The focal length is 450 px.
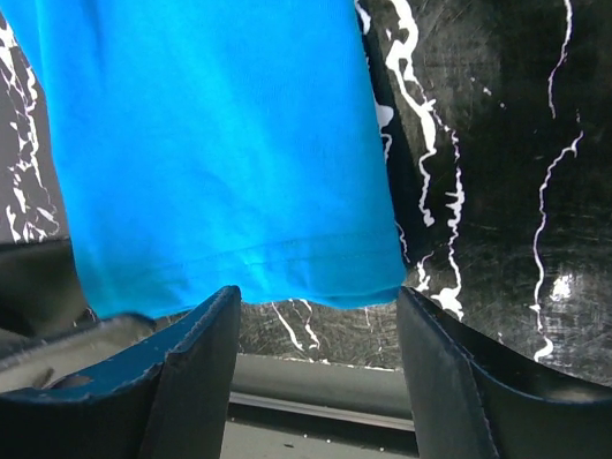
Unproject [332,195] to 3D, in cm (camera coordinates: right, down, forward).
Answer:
(0.9, -1.1, 15.1)

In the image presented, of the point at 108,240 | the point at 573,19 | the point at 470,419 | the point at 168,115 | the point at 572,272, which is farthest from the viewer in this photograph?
the point at 108,240

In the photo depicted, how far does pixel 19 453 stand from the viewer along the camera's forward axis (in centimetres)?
4.7

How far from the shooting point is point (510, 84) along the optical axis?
0.423 ft

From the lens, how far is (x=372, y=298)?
0.511 ft

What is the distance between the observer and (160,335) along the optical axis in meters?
0.103

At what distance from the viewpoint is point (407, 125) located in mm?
146

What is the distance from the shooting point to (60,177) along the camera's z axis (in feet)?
0.616

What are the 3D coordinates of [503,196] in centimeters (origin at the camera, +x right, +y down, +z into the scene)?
(6.2, -1.0, 14.0)

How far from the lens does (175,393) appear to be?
0.085 m

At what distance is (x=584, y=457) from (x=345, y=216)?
0.357ft

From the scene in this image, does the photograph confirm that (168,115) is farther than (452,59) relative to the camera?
Yes

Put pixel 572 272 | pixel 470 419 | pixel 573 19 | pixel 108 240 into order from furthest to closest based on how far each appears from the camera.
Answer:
pixel 108 240 → pixel 572 272 → pixel 573 19 → pixel 470 419

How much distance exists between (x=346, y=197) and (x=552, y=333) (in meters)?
0.084

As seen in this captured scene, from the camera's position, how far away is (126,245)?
19.3 centimetres

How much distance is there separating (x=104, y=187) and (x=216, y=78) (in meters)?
0.068

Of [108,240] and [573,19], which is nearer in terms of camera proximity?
[573,19]

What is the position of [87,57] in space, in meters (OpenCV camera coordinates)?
(-0.082, -0.065, 0.172)

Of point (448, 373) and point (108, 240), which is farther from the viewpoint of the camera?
point (108, 240)

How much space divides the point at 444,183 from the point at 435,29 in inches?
1.85

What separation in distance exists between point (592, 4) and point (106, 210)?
18.2 cm

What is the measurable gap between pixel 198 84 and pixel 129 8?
0.122ft

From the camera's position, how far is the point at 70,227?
0.196 m
